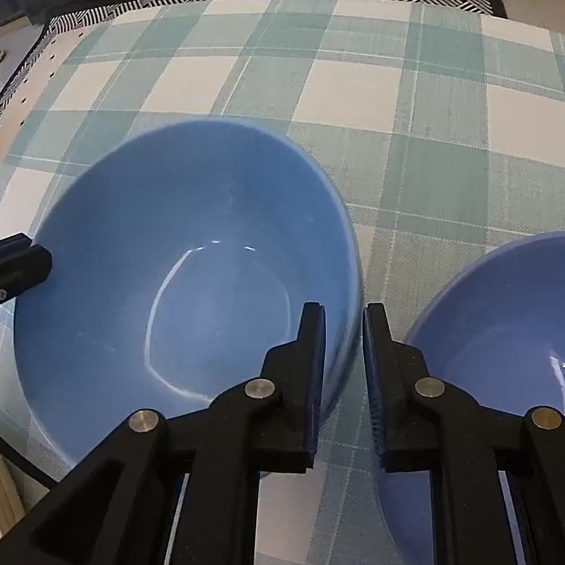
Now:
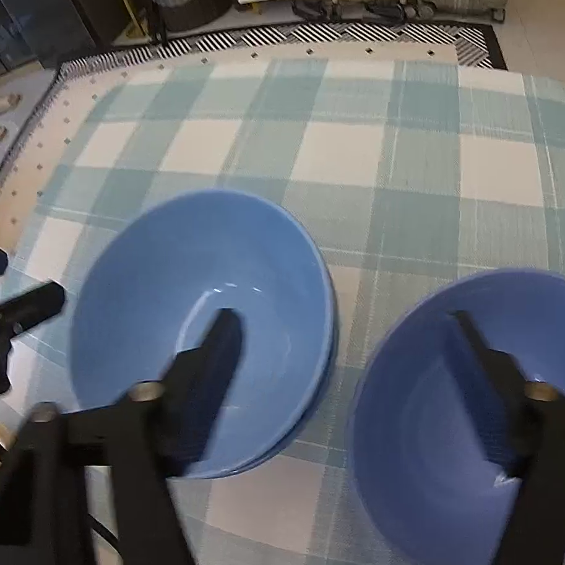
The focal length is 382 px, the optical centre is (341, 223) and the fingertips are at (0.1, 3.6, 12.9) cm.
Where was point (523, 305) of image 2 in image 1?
out of view
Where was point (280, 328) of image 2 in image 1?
[279, 297]
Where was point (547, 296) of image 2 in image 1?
out of view
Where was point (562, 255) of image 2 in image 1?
out of view
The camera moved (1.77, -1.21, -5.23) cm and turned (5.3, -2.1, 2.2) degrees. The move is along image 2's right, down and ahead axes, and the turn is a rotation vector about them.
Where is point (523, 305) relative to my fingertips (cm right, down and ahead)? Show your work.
Match in image 1: out of view, so can't triangulate
Depth by eye ≈ 21.5 cm
Right of the camera ≈ 11.4 cm
Down from the camera ≈ 5.1 cm
Offset = (right, down, depth) − fingertips = (11.4, 5.1, 21.5) − (0.1, 3.6, 12.9) = (11.3, 1.5, 8.6) cm
If I closed now, would that point be between the fingertips? no
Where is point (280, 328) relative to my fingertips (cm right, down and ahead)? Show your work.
Match in image 1: (279, 297)
Lens distortion: small
Without the rotation = (279, 297) rotated by (-5.3, 2.1, -2.2) degrees = (296, 336)
Disparity in x = 296 − 280 = 16 px
Pixels from centre = 296 − 341 = -45 px
Depth = (focal length × move right − pixels from centre × move ahead) ÷ disparity = (382 × 1.77 − (-45) × (-5.23)) ÷ 16 = (676.14 − 235.35) ÷ 16 = 440.79 ÷ 16 = 27.5 cm
Right of the camera ≈ -4.5 cm
Down from the camera ≈ 7.9 cm
Offset = (right, down, depth) − fingertips = (-4.5, 7.9, 27.5) − (0.1, 3.6, 12.9) = (-4.6, 4.3, 14.6) cm
If I closed now, would that point be between the fingertips? no
